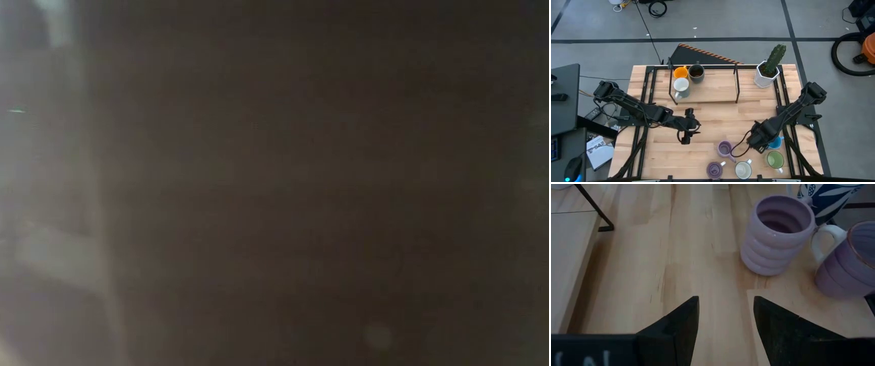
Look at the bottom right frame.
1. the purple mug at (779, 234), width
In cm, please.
7.9 cm
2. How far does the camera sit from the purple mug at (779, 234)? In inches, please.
7.9 in
